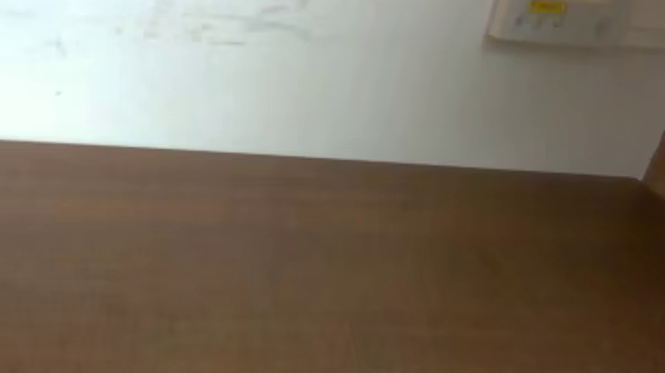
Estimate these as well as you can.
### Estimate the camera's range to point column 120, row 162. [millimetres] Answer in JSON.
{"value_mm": 561}

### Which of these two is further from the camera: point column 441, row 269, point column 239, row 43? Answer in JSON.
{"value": "point column 239, row 43"}

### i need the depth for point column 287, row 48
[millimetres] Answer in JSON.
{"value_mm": 594}

